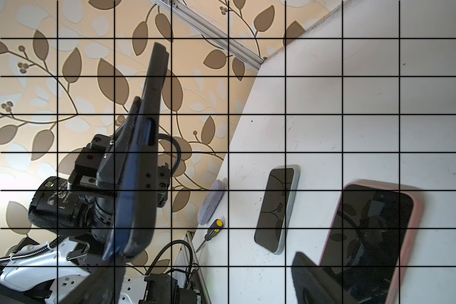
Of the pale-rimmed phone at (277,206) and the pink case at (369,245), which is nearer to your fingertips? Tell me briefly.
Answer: Looks like the pink case.
